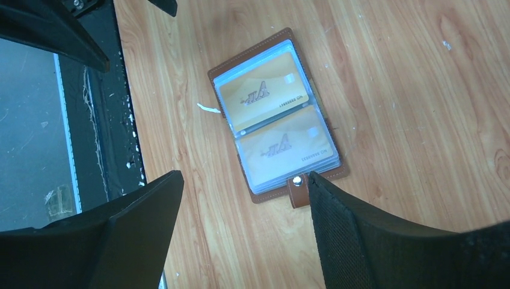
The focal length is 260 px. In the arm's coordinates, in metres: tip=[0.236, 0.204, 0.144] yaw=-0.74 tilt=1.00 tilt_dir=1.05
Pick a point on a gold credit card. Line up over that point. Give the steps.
Gold credit card: at (266, 91)
Spot straight below the gripper: (282, 173)
Offset right in the picture ≈ -0.016 m
Offset up in the picture ≈ 0.083 m
Picture right, in the arm's axes = (cos(yaw), sin(yaw)) = (cos(-0.74), sin(-0.74)) = (0.738, -0.674)
Picture up, in the arm's axes = (-sin(yaw), cos(yaw)) = (0.674, 0.738)
Move = offset right * picture right + offset up * picture up = -0.016 * (0.738, -0.674) + 0.083 * (0.674, 0.738) = (0.044, 0.072) m
New position = tip + move = (0.236, 0.204) + (0.044, 0.072) = (0.280, 0.276) m
Distance to move = sqrt(0.044^2 + 0.072^2) = 0.084 m
Lined up before the move (within 0.02 m)? 0.084 >= 0.02, so no
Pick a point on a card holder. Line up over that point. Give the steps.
Card holder: at (246, 63)
Spot straight below the gripper: (282, 173)
Offset right in the picture ≈ -0.037 m
Offset up in the picture ≈ 0.115 m
Picture right, in the arm's axes = (cos(yaw), sin(yaw)) = (cos(-0.74), sin(-0.74)) = (0.738, -0.674)
Picture up, in the arm's axes = (-sin(yaw), cos(yaw)) = (0.674, 0.738)
Move = offset right * picture right + offset up * picture up = -0.037 * (0.738, -0.674) + 0.115 * (0.674, 0.738) = (0.050, 0.110) m
New position = tip + move = (0.236, 0.204) + (0.050, 0.110) = (0.286, 0.314) m
Distance to move = sqrt(0.050^2 + 0.110^2) = 0.121 m
Lined up before the move (within 0.02 m)? 0.121 >= 0.02, so no
